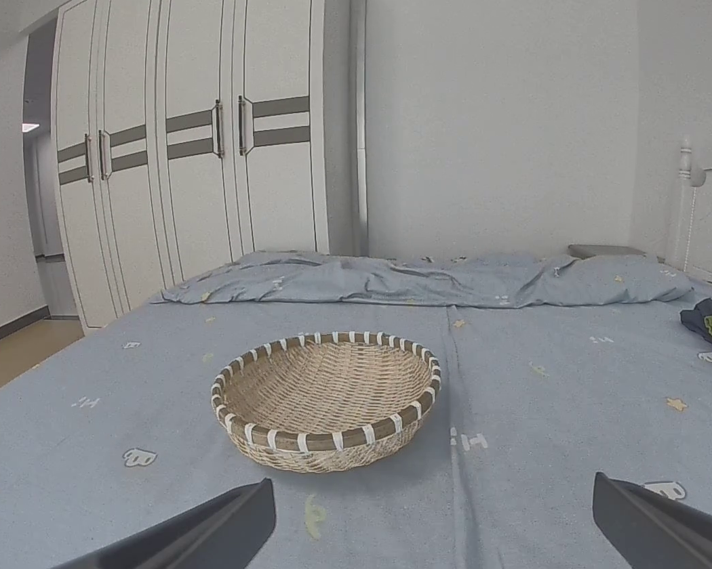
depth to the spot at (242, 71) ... 53in
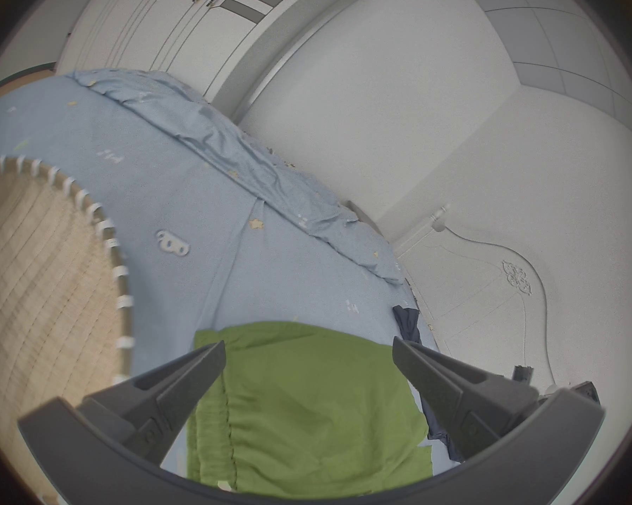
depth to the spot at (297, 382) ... 8in
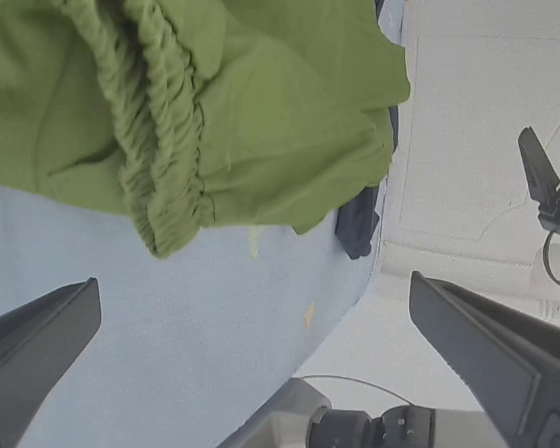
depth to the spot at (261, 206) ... 7in
